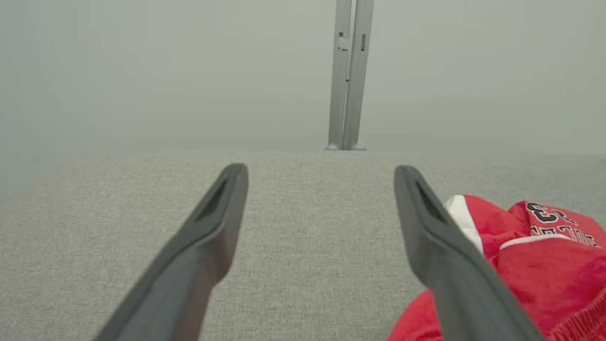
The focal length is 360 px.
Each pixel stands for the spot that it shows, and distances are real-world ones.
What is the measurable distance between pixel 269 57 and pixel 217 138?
23.1 centimetres

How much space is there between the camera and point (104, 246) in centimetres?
33.1

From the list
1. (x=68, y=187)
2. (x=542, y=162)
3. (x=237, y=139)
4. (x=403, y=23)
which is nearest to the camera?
(x=68, y=187)

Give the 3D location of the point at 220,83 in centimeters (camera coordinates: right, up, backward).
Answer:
(-18.3, 19.4, -78.4)

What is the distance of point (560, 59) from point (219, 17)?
0.791m

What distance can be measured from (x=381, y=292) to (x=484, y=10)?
0.724 m

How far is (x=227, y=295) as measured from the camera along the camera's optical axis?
0.921 feet

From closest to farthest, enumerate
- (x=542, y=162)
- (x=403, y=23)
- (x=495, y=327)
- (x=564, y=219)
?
(x=495, y=327), (x=564, y=219), (x=542, y=162), (x=403, y=23)

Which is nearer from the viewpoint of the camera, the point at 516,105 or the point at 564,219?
the point at 564,219

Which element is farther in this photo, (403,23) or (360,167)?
(403,23)

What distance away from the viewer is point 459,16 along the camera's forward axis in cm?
74.8

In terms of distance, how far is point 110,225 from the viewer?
358 mm

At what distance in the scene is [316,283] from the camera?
0.292m

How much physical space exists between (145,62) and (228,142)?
9.73 inches

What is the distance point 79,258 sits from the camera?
1.037 feet

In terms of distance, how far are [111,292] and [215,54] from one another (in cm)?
58.7

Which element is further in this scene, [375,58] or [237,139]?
[237,139]

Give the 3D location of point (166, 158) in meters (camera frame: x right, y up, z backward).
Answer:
(-0.192, 0.018, -0.500)

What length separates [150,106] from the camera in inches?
31.36

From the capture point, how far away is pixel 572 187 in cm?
44.1

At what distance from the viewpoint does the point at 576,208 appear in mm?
394

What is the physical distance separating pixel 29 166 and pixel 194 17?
54.6cm

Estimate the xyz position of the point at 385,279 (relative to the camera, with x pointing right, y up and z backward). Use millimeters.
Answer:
(68, -91, -297)
